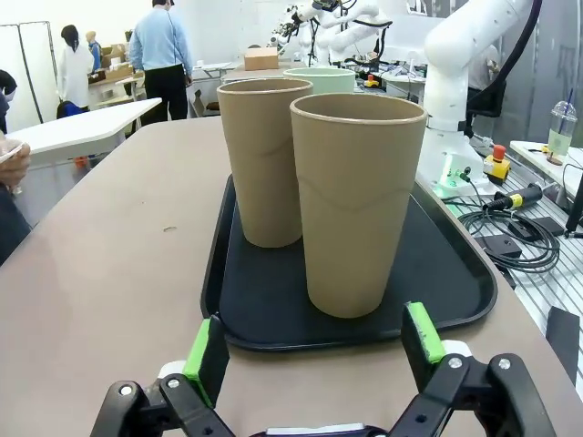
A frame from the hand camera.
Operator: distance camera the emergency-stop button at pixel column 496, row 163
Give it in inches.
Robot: 31.0
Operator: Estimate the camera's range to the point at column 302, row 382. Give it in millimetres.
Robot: 209
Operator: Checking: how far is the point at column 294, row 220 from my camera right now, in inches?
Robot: 12.9
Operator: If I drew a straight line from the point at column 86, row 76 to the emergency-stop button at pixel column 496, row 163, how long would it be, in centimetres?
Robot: 417.3
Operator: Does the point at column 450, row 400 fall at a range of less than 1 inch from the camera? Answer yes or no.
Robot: no
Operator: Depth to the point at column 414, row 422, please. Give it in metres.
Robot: 0.062
